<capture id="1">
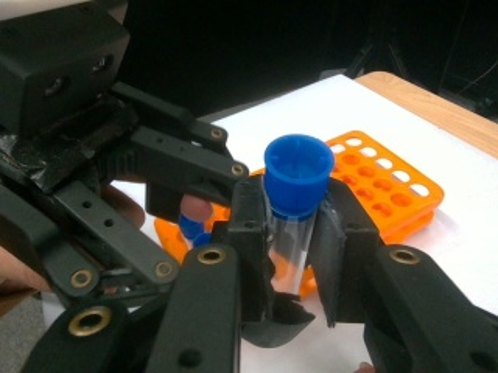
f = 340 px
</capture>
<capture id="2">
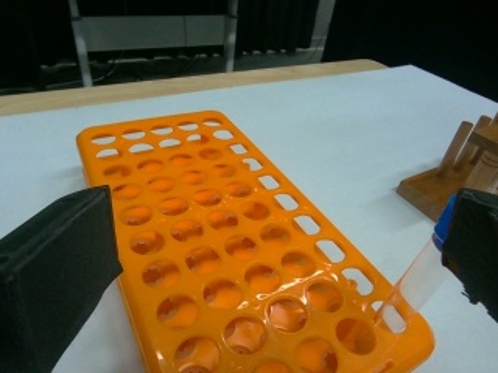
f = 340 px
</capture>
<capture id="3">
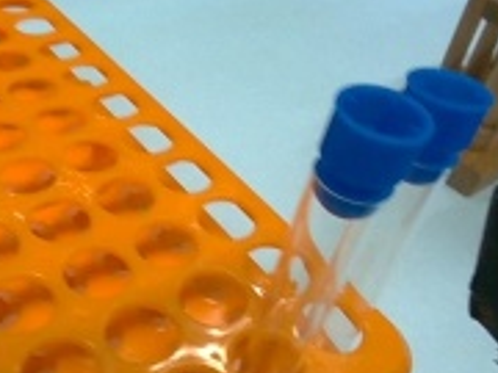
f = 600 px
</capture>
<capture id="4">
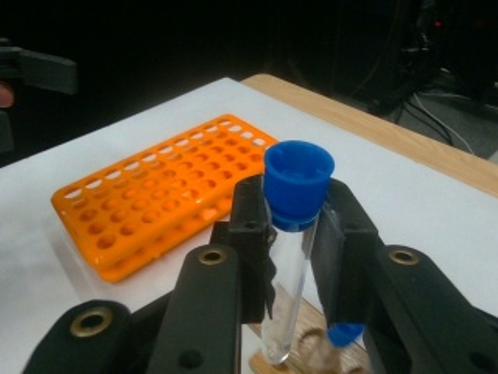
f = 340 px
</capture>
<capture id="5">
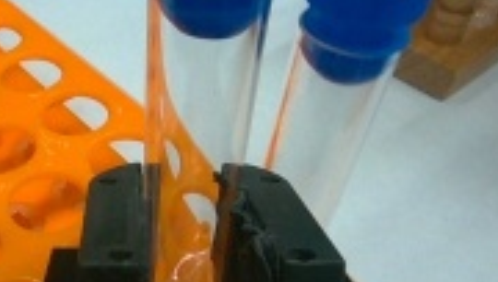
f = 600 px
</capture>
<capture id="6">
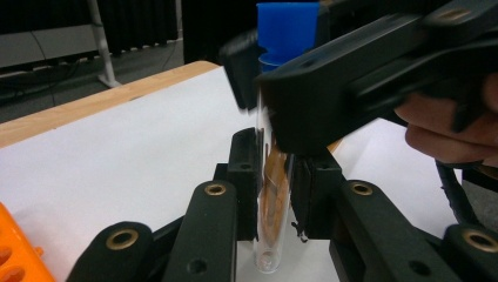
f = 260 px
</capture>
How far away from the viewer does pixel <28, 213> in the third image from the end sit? 0.410 metres from the camera.
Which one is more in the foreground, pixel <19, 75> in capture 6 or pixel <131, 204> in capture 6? I'd say pixel <131, 204> in capture 6.
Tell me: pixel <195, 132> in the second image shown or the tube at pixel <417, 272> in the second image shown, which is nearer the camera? The tube at pixel <417, 272> in the second image shown is closer.
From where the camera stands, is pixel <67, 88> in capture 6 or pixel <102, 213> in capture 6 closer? Pixel <102, 213> in capture 6.
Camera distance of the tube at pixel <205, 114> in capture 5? Close to 0.067 metres.
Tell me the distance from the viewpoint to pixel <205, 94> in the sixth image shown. About 0.488 metres.
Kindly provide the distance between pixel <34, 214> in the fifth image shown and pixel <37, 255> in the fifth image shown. Roughly 0.014 metres in a straight line.
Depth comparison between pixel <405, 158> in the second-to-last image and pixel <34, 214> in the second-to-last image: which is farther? I'd go with pixel <405, 158> in the second-to-last image.
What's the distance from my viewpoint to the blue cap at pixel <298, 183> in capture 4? The camera is 0.066 metres from the blue cap at pixel <298, 183> in capture 4.
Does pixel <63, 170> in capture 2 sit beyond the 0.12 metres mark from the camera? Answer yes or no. yes
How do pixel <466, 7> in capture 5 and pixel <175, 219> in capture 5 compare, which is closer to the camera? Pixel <175, 219> in capture 5 is nearer.
